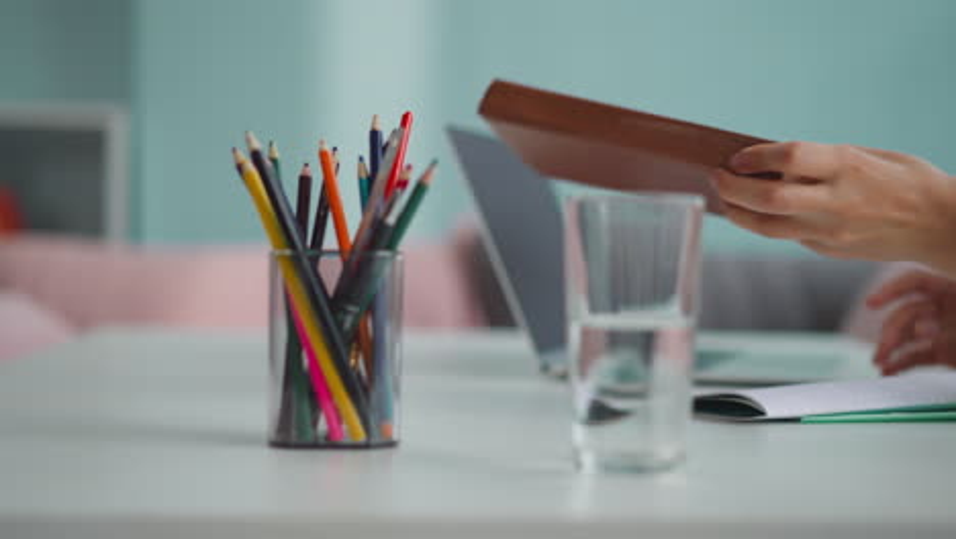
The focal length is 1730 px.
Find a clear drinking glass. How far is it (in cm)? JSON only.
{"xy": [632, 325], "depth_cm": 79.7}
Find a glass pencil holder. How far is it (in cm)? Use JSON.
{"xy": [336, 350], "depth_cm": 88.9}
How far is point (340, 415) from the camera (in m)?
0.894
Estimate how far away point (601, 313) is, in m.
0.799
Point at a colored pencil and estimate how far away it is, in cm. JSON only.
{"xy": [315, 303], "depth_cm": 89.2}
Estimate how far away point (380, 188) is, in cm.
88.8
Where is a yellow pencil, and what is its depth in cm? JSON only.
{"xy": [299, 295], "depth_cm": 89.4}
